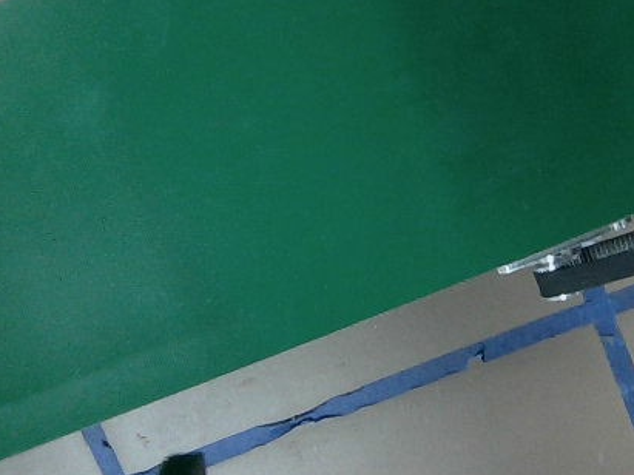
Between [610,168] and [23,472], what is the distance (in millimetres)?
302

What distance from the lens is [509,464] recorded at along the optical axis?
0.33 m

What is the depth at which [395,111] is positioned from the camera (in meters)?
0.24

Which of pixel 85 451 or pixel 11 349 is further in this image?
pixel 85 451

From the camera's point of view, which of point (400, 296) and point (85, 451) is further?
point (85, 451)

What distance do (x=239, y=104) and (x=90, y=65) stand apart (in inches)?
2.11

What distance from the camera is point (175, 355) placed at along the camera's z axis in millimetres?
260

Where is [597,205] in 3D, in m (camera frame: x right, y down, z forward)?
(0.095, -0.011, 0.235)

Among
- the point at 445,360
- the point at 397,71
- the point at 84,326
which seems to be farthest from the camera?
the point at 445,360

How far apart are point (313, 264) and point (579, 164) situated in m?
0.10

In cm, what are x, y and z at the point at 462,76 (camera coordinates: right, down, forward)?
(4.9, -5.4, 23.6)

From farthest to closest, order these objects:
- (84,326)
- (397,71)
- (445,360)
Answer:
(445,360) → (84,326) → (397,71)

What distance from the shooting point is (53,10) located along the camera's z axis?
0.816 feet

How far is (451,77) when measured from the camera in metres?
0.24

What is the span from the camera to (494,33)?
0.23 m

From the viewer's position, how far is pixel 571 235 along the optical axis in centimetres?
23.7

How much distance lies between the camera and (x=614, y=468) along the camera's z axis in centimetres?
32.4

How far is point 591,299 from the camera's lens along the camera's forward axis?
31.4cm

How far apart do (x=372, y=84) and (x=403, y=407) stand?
0.16 metres

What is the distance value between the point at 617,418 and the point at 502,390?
5.4 centimetres

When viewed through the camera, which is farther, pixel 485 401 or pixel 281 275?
pixel 485 401

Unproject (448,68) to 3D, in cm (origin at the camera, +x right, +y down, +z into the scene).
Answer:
(4.4, -5.7, 23.6)

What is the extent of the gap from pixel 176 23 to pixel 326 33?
2.02 inches
